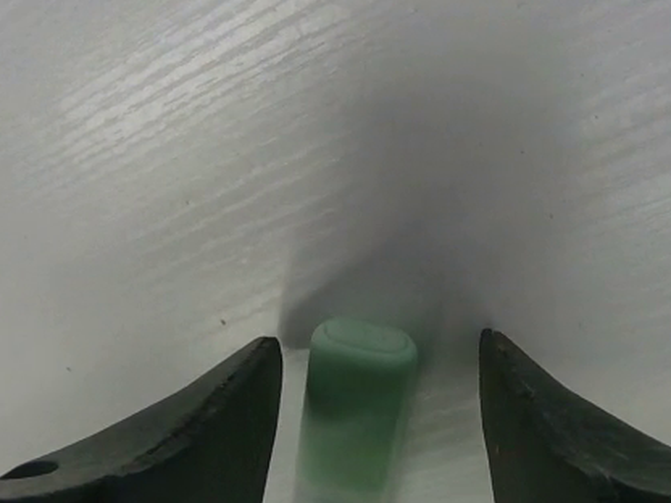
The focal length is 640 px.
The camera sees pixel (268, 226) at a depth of 15 cm.
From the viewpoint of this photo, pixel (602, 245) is 13 cm away.
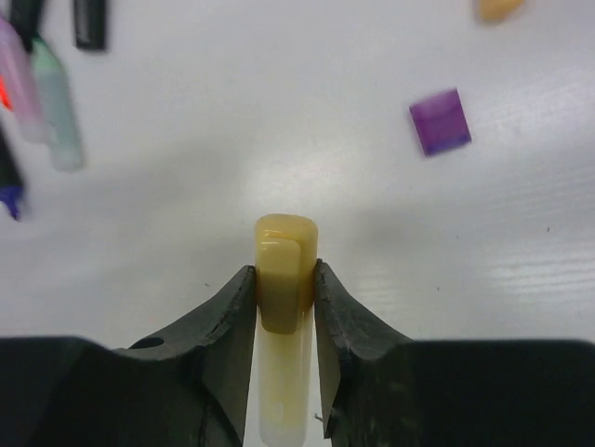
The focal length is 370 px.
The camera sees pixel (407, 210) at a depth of 22 cm.
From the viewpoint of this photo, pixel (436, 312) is 23 cm away.
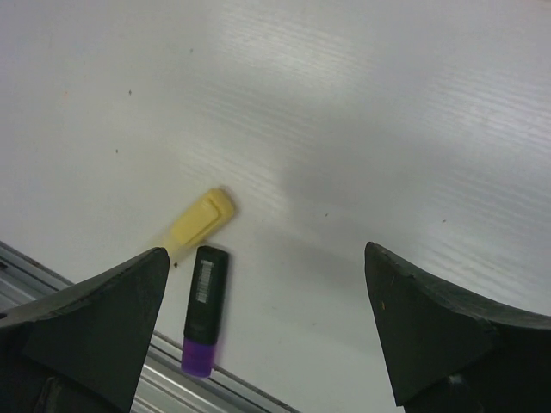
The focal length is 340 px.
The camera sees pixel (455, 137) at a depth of 18 cm.
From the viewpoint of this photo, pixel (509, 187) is 18 cm away.
